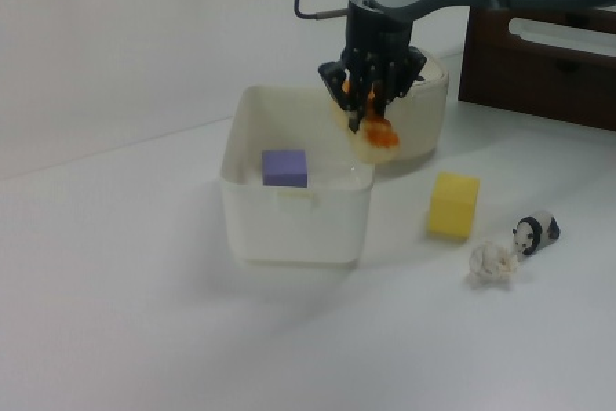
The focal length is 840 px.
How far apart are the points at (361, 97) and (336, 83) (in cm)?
4.5
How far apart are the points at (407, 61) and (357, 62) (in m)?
0.074
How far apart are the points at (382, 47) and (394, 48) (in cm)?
1.5
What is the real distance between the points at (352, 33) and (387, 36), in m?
0.042
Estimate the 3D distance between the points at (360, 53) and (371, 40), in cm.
3.0
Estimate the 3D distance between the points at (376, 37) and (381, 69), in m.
0.067
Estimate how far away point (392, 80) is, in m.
0.980
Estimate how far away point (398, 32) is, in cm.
91.3
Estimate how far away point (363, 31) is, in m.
0.907
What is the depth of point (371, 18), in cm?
89.5
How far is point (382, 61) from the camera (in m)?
0.961
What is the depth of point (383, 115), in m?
1.017
